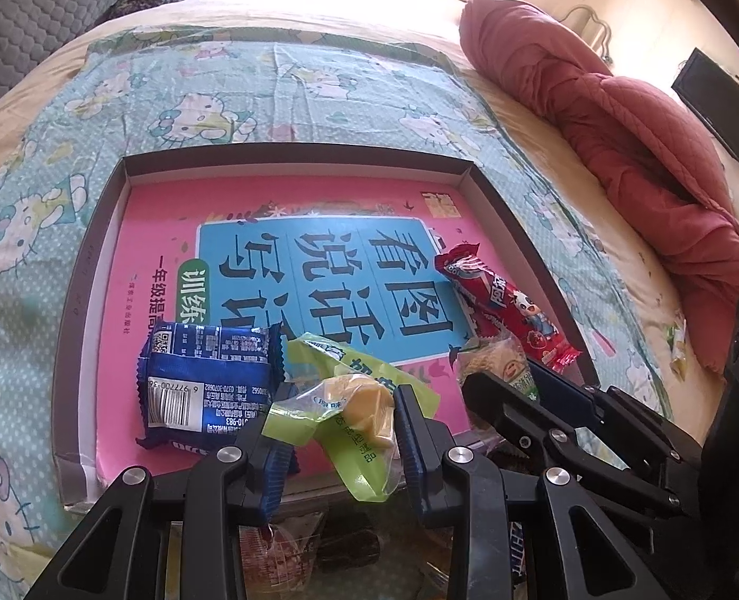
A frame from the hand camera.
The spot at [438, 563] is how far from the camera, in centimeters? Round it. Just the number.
11
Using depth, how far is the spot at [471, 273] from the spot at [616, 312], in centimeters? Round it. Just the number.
24
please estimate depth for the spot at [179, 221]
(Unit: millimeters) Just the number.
186
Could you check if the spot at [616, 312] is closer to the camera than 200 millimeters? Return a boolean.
False
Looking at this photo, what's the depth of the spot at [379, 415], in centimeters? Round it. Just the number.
11
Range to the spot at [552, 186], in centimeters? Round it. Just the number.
39
